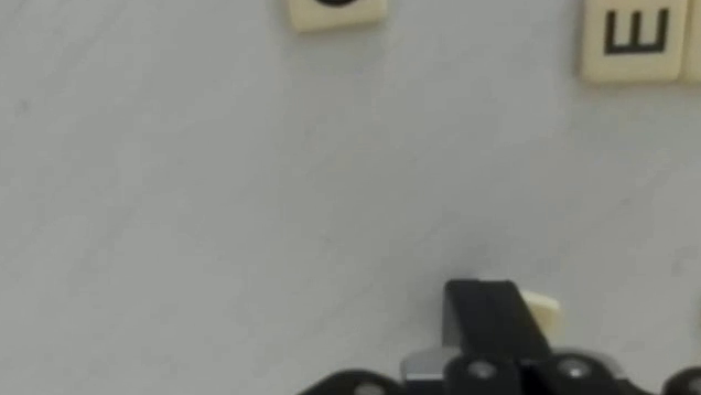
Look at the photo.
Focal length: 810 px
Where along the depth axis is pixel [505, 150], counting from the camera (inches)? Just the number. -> 6
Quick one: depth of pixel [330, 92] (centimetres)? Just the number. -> 16
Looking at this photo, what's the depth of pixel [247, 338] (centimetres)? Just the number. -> 18
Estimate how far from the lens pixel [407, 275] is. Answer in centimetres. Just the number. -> 17
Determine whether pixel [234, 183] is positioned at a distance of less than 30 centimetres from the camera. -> yes
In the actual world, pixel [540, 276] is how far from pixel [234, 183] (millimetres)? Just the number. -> 68
